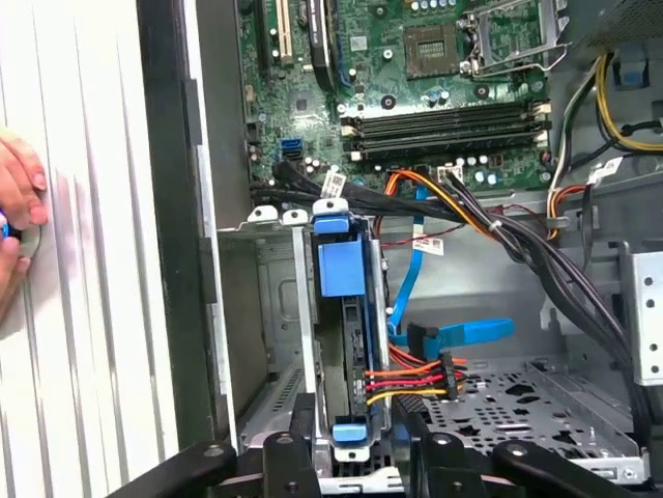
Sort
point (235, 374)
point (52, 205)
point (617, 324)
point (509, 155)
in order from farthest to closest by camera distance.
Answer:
point (52, 205) > point (509, 155) > point (235, 374) > point (617, 324)

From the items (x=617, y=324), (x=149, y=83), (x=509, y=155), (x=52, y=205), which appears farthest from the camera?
(x=52, y=205)

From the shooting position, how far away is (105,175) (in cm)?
38.3

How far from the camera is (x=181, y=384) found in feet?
0.64

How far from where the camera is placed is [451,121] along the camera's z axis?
1.070 ft

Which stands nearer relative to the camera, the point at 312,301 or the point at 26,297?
the point at 312,301

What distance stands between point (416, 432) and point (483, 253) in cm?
25.9

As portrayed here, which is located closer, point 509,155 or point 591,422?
point 591,422

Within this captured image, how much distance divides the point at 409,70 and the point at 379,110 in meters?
0.04

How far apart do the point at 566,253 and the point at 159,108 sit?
0.27 metres

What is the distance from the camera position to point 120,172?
381 mm

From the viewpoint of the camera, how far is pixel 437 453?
0.11 metres

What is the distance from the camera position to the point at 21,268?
37.5 centimetres

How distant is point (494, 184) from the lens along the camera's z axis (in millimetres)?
330

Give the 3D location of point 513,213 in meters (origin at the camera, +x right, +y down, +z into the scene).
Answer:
(0.151, -0.033, 0.335)

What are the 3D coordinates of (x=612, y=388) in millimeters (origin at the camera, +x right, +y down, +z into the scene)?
(191, 91, 273)

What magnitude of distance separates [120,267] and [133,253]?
0.058 feet

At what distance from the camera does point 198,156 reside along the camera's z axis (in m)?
0.20

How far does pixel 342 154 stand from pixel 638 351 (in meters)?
0.24

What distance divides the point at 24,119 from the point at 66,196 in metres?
0.09

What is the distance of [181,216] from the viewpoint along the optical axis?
19.3cm

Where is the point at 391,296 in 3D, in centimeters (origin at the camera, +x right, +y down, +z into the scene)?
(5.4, 3.7, 35.8)

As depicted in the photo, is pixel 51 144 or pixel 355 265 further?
pixel 51 144
